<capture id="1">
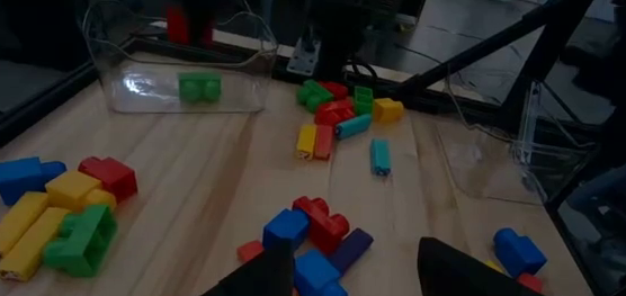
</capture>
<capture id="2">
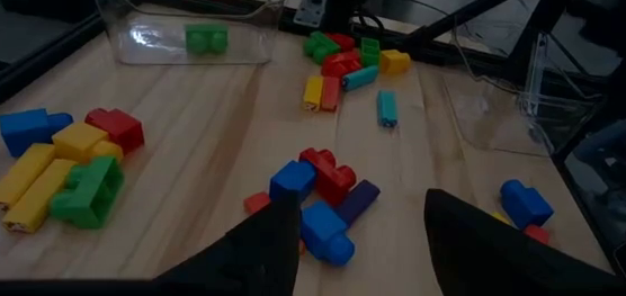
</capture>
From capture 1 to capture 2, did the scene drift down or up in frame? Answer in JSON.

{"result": "up"}

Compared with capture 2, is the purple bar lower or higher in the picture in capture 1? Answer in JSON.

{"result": "lower"}

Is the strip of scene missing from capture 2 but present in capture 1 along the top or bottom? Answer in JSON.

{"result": "top"}

